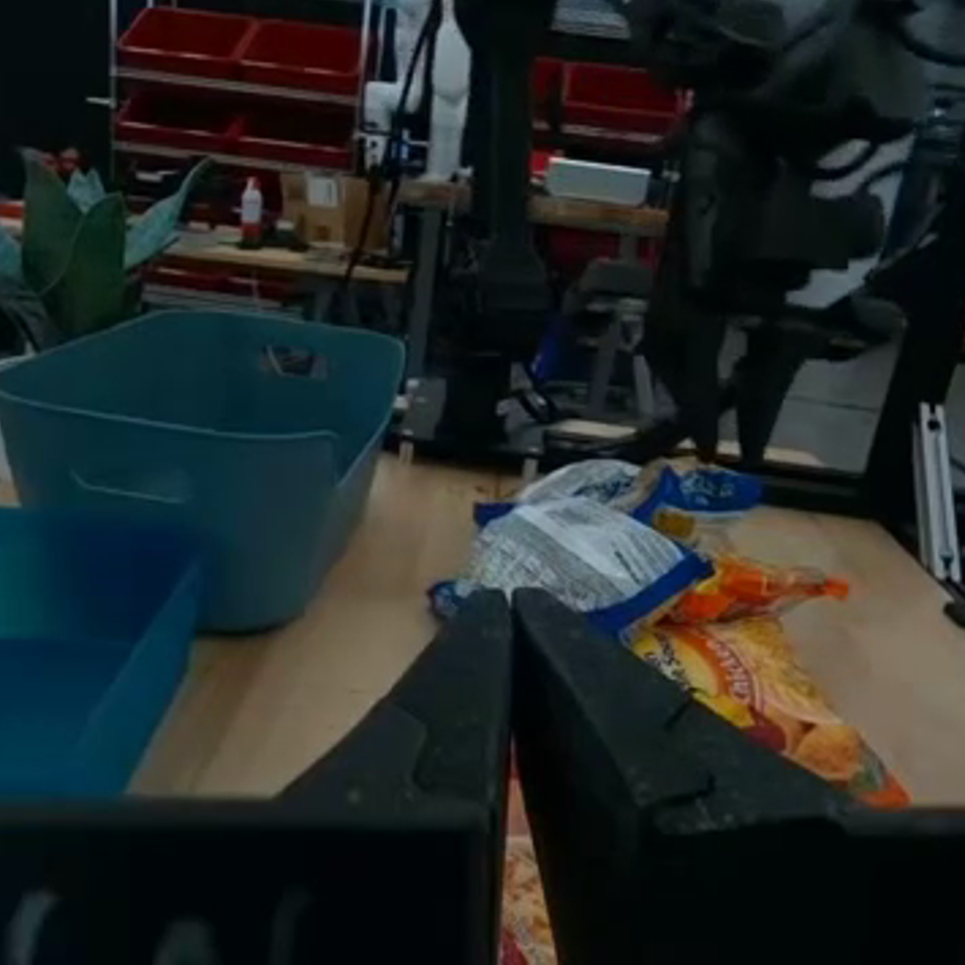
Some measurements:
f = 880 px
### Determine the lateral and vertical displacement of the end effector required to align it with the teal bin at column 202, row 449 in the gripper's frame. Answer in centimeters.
left by 12.4 cm, then down by 7.2 cm

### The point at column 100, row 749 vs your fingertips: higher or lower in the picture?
lower

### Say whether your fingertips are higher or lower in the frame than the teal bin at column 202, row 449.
lower

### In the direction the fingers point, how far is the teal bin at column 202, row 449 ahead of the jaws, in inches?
11.8 in

